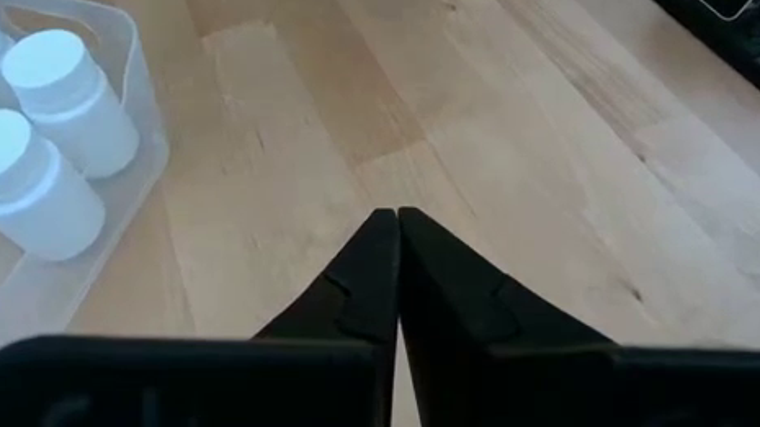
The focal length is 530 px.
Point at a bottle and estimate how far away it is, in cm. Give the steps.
Position in the image: (54, 76)
Opposite edges: (25, 37), (119, 171)
Size in the image = √((119 - 25)² + (171 - 37)²) = 164 px
Physical size ≈ 7.7 cm
Distance = focal length × physical size / size in the image = 530 × 7.7 / 164 = 24.9 cm
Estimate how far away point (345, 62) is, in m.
0.321
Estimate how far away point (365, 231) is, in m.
0.092
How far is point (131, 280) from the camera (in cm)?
24.6
